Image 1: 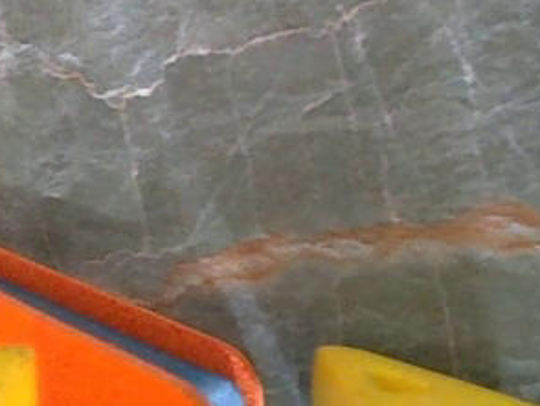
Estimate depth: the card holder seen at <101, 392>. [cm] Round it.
9 cm

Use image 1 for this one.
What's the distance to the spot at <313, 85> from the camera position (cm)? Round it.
10 cm

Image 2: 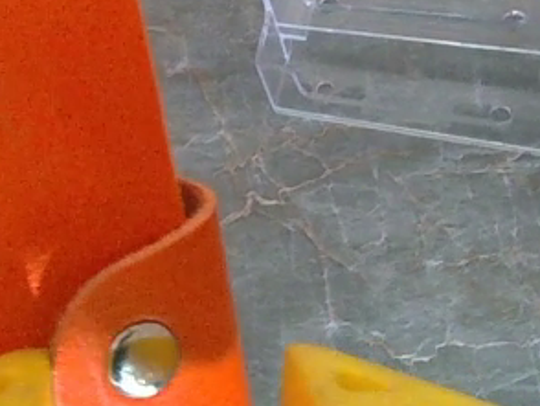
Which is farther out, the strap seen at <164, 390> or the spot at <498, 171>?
the spot at <498, 171>

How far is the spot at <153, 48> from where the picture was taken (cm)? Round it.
30 cm

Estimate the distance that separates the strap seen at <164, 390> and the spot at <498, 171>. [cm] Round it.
19 cm

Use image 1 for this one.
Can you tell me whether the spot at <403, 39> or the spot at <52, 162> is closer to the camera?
the spot at <403, 39>

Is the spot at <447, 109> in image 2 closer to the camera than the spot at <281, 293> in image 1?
nope

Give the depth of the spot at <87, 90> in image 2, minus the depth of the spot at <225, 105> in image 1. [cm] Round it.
-2 cm

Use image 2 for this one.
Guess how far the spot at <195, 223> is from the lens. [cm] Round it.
9 cm

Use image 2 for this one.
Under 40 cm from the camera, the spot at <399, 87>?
yep

